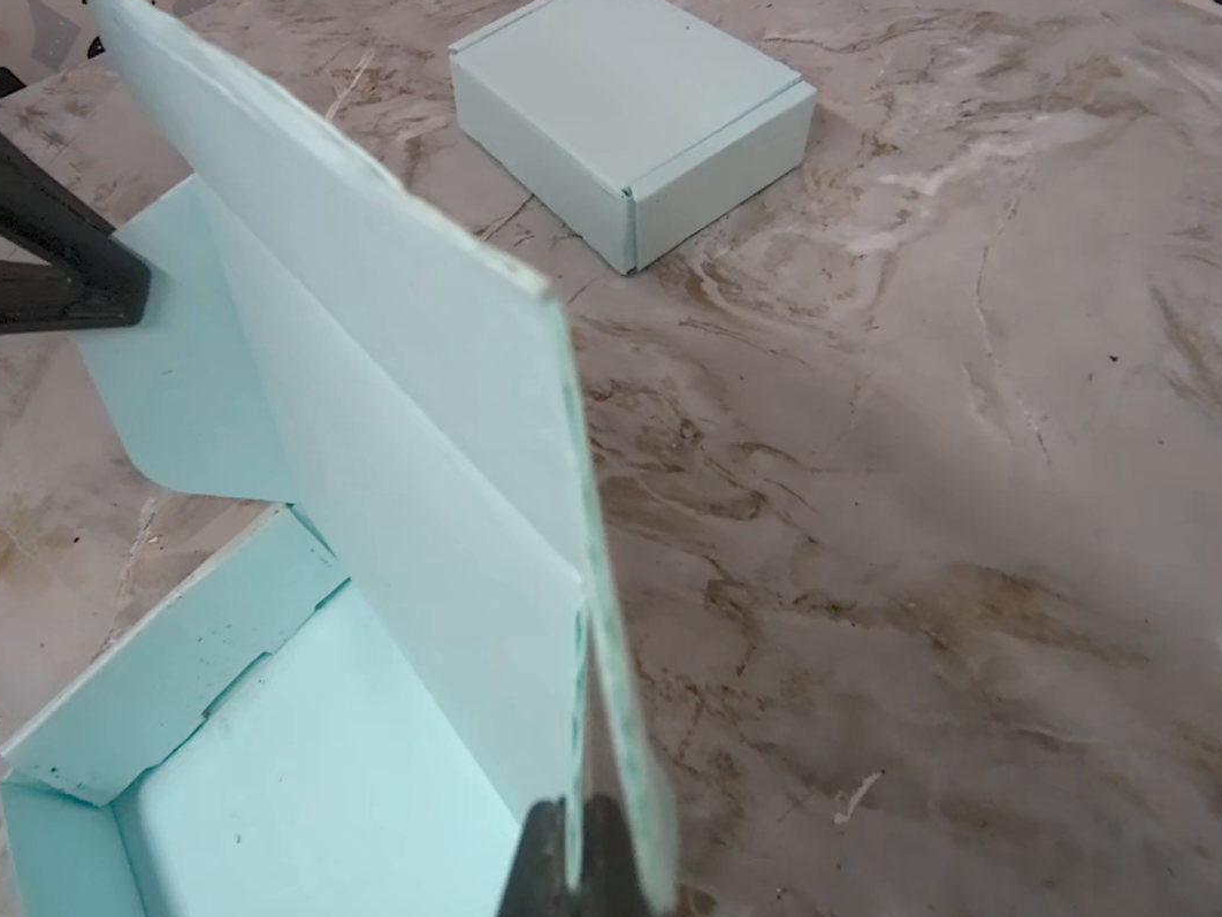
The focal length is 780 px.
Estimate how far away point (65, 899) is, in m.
0.20
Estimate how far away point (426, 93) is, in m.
0.45
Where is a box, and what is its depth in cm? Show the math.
Pixel: (618, 101)
Endpoints: (540, 198), (700, 21)
Size in the image = √((700 − 540)² + (198 − 21)²) = 239 px
Actual size ≈ 11.0 cm
Depth = focal length × actual size / size in the image = 780 × 11.0 / 239 = 35.9 cm
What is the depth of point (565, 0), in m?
0.40
